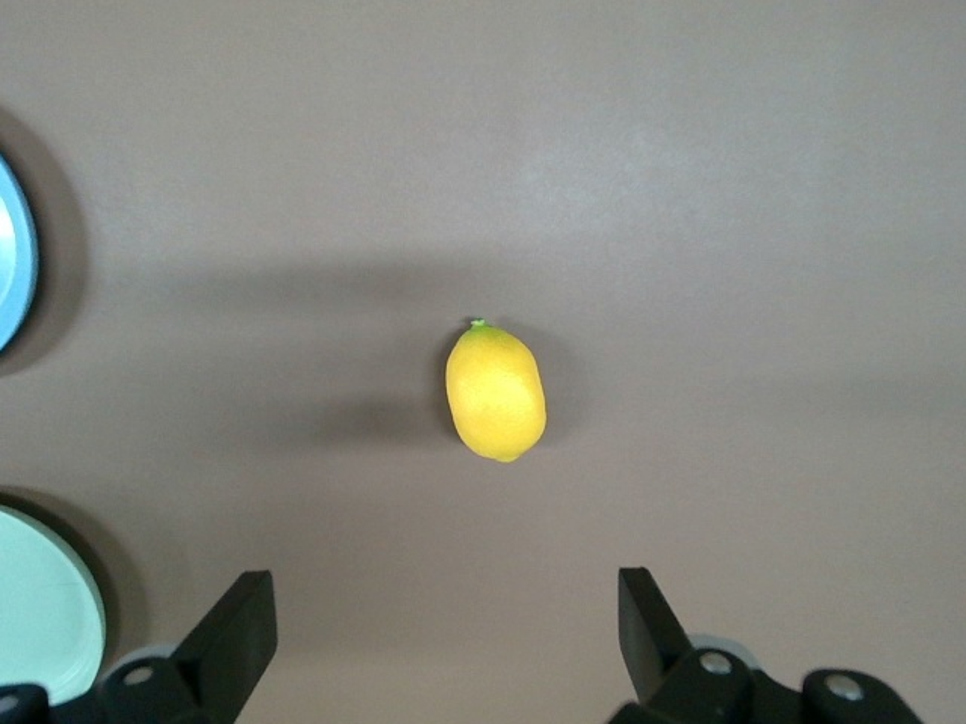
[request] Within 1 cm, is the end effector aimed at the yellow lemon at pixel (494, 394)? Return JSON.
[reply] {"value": false}
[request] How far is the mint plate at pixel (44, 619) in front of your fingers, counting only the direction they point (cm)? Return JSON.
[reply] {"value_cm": 26.0}
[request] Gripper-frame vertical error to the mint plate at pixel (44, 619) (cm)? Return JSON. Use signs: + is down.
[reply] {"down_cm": 16.4}
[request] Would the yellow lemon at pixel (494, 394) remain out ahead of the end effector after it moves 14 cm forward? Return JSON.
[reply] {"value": true}
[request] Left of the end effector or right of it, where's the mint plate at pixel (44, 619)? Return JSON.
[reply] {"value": "left"}
